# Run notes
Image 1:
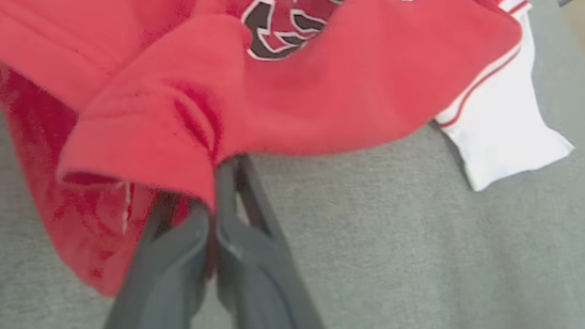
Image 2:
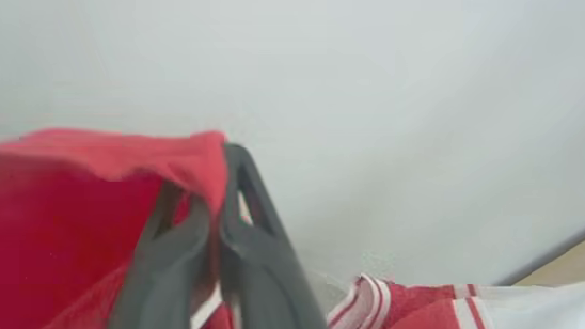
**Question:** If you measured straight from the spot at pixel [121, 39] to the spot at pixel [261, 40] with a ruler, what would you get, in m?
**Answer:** 0.147 meters or so.

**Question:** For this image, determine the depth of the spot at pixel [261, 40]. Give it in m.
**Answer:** Maybe 0.534 meters.

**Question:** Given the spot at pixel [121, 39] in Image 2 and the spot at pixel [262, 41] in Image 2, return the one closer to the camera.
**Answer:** Pretty sure it's the spot at pixel [121, 39] in Image 2.

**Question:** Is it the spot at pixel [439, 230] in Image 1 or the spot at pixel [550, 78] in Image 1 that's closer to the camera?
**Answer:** Should be the spot at pixel [439, 230] in Image 1.

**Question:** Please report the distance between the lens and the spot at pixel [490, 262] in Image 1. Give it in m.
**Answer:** 0.346 meters, roughly.

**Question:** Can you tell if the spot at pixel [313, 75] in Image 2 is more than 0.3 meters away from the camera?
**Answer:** yep

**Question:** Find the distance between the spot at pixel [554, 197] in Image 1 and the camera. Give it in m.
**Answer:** About 0.428 meters.

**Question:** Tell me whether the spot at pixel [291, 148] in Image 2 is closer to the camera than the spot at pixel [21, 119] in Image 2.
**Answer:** nope

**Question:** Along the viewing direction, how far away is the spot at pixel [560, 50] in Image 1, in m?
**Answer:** 0.562 meters, roughly.

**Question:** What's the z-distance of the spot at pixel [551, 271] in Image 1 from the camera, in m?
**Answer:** About 0.394 meters from the camera.

